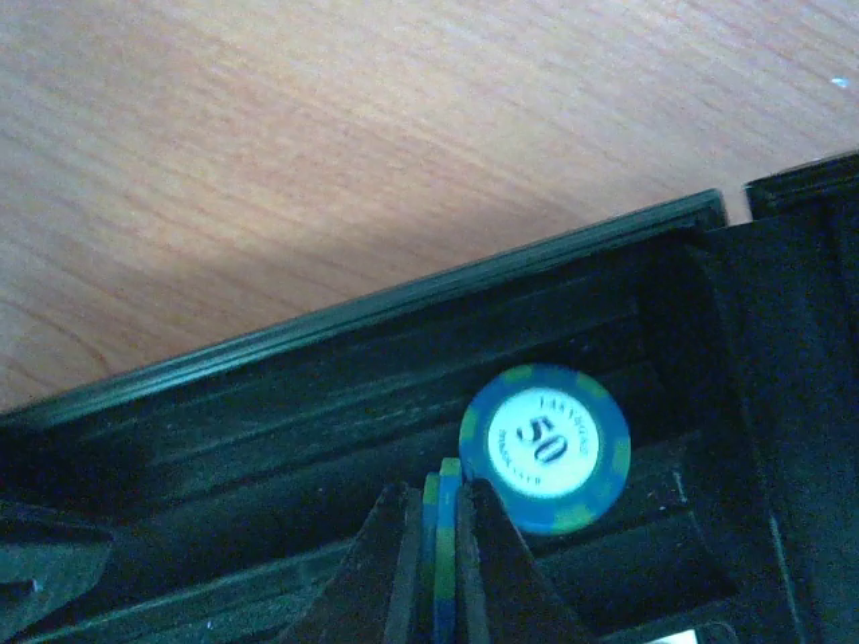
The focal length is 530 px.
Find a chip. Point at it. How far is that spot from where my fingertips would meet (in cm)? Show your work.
Where the fingertips would meet: pixel (436, 507), depth ≈ 9.5 cm
Chip: pixel (544, 432), depth ≈ 12.4 cm
Ahead = object depth - fingertip depth = 12.4 - 9.5 = 2.9 cm
Right of the fingertips ≈ 2.6 cm
Down from the fingertips ≈ -0.8 cm
Distance = √(ahead² + right² + down²) = √(2.9² + 2.6² + (-0.8)²) = 4.0 cm
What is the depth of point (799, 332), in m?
0.10
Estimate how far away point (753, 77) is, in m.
0.14
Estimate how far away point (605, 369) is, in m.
0.14
